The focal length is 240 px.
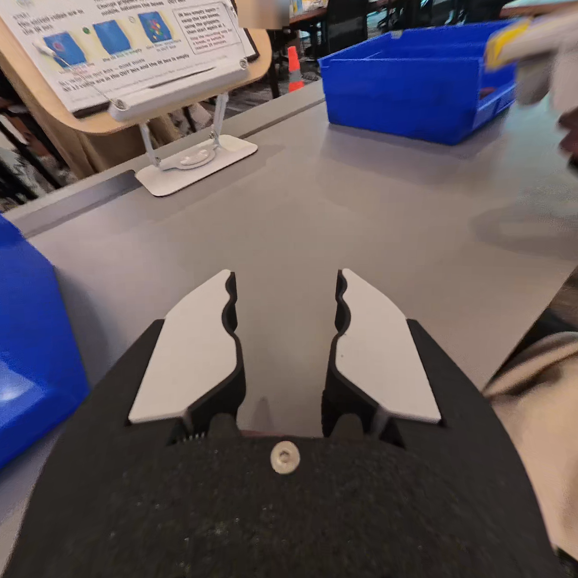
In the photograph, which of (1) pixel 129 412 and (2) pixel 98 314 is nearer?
(1) pixel 129 412

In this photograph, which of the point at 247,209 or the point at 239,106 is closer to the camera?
the point at 247,209

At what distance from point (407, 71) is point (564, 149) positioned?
0.231 m

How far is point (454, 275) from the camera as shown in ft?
0.728

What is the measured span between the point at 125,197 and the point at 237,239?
0.295 m

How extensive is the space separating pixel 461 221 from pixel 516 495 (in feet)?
0.932

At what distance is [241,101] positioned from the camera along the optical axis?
359.5 cm

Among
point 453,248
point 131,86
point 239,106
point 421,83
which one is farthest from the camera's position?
point 239,106

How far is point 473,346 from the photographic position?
0.180 metres

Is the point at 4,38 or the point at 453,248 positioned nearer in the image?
the point at 453,248

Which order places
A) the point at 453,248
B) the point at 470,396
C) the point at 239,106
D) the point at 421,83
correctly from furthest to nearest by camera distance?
1. the point at 239,106
2. the point at 421,83
3. the point at 453,248
4. the point at 470,396

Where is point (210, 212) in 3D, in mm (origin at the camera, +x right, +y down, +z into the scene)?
(-119, -115, 365)

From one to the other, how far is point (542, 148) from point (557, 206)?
0.138m

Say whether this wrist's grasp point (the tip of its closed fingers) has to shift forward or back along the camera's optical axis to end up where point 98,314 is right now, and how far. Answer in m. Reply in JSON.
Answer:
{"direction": "forward", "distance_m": 0.125}

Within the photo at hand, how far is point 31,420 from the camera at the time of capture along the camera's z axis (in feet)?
0.530

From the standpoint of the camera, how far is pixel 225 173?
447mm

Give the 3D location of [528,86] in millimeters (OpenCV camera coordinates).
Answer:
(211, -178, 213)

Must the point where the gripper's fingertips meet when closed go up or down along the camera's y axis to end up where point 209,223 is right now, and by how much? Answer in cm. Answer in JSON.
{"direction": "up", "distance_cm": 8.4}

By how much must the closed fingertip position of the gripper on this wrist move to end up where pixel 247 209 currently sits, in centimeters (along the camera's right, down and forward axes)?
(-5.9, -10.7, 21.1)

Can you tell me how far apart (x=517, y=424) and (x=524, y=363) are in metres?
0.079

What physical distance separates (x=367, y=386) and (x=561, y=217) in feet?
1.061

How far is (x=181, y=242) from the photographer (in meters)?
0.330

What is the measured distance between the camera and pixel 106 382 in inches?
2.67

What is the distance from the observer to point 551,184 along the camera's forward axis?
10.92 inches

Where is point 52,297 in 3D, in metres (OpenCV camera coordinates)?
(-0.259, 0.009, 0.265)

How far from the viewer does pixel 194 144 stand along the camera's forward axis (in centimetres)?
57.0

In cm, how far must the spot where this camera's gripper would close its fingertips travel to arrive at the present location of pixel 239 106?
424.6
